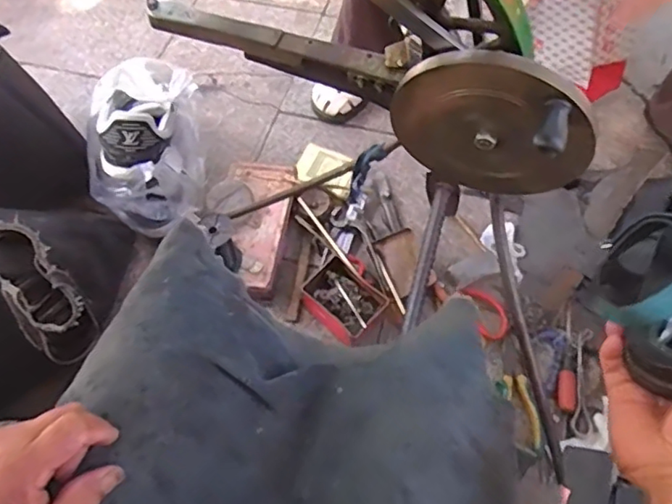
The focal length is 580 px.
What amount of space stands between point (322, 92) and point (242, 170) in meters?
0.221

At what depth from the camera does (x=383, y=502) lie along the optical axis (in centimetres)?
40.8

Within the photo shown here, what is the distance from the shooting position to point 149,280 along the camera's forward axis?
46.1cm

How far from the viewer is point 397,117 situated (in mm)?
496

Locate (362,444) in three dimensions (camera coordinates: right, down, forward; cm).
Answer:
(1.9, 13.7, 43.7)

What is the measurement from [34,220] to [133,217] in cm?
15.3

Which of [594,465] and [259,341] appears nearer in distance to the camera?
[594,465]

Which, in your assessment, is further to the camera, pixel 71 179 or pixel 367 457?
pixel 71 179

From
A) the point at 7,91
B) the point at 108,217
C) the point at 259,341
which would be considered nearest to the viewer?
the point at 259,341

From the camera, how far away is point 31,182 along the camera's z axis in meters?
0.983

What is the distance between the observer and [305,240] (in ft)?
3.081

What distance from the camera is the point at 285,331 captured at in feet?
1.698

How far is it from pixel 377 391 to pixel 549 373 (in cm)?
46.1

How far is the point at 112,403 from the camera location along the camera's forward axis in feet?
1.378

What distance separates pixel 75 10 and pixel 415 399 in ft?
4.433

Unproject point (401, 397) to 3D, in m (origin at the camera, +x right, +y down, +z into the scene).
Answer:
(0.047, 0.104, 0.436)

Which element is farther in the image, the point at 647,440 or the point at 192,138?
the point at 192,138

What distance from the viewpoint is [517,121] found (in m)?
0.457

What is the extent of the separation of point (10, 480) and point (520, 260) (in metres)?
0.741

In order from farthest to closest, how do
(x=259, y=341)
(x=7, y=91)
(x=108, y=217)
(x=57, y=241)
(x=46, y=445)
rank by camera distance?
(x=108, y=217) → (x=7, y=91) → (x=57, y=241) → (x=259, y=341) → (x=46, y=445)

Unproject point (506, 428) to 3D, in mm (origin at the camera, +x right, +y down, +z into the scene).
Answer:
(127, 130, 450)

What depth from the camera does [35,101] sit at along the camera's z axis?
89.6 cm

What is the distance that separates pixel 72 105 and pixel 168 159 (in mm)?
395
